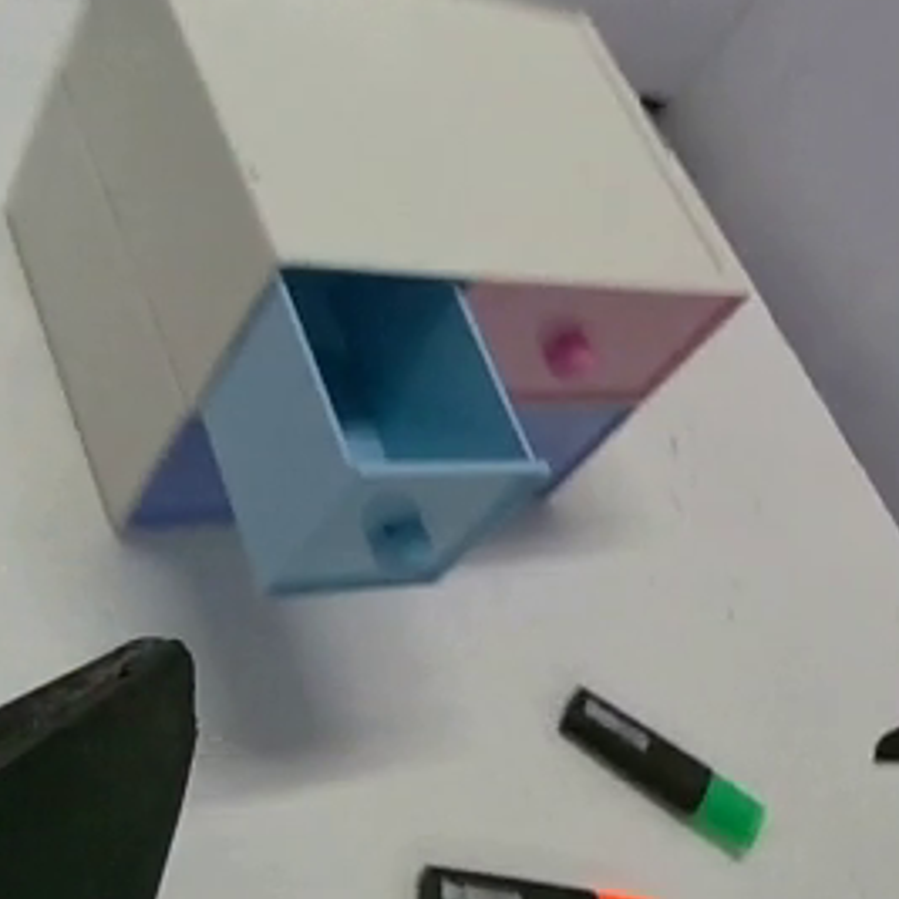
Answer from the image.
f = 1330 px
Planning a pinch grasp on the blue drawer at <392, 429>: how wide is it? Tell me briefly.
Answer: About 10.2 cm.
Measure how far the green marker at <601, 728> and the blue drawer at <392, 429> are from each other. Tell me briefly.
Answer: Estimated: 17.3 cm.
